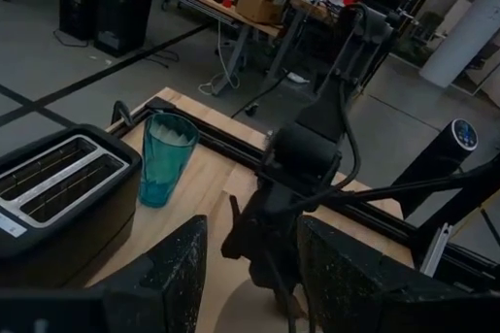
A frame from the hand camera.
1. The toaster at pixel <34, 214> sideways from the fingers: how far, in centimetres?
left 21cm
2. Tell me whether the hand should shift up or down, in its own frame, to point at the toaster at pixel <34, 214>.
down
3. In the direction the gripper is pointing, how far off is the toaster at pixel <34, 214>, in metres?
0.19m
